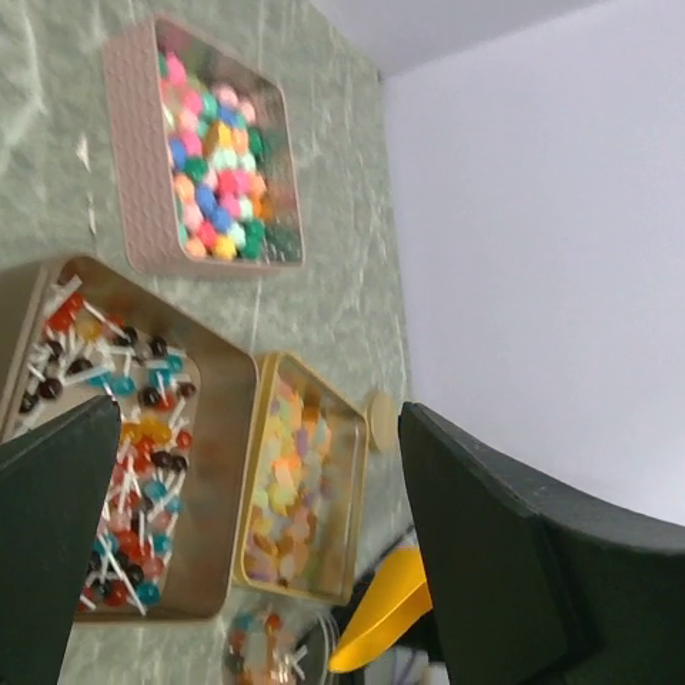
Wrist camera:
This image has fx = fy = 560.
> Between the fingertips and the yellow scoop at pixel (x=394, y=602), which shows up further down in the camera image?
the yellow scoop at pixel (x=394, y=602)
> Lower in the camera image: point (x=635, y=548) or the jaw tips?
point (x=635, y=548)
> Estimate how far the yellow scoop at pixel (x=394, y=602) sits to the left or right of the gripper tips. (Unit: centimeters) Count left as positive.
-8.7
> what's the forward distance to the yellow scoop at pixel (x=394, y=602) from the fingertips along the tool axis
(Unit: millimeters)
31
